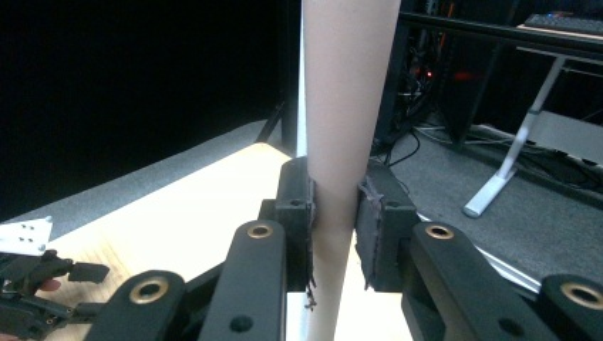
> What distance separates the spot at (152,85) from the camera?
Approx. 51.7 in.
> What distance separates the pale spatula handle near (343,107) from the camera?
Approx. 2.9 in.
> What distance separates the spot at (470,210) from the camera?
Approx. 51.9 in.
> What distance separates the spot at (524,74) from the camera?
Approx. 63.7 in.
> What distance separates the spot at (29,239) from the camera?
Approx. 12.0 in.
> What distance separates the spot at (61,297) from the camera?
Approx. 15.7 in.
